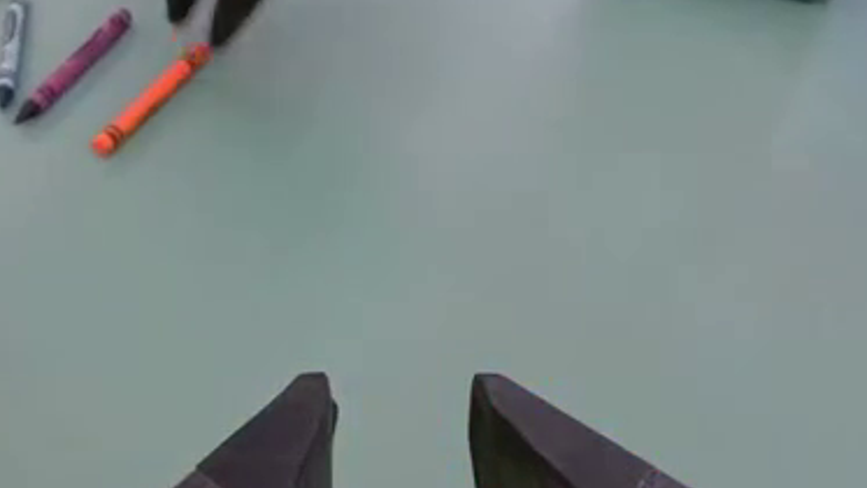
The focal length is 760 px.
**Plotting raw top-origin pixel (x, y) centers on a standard y-up chart, which point sits nearer the chart's top, the orange crayon @ (163,89) or the greyish crayon @ (17,8)?**
the orange crayon

**The purple crayon @ (110,31) would end up on which side, left or right, if the picture were turned through 180°?**
right

**If the gripper was sweeping leftward in the camera view to line up with the purple crayon @ (110,31) and stopped now, which describes its error, stopped short or overshot?**
stopped short

**If the gripper sweeps from the far right of the camera view to the far left, does it pass the greyish crayon @ (17,8) before or after passing its current position?**
after

**If the greyish crayon @ (17,8) is towed to the right on screen, is it being pulled toward the orange crayon @ (163,89)?**
yes

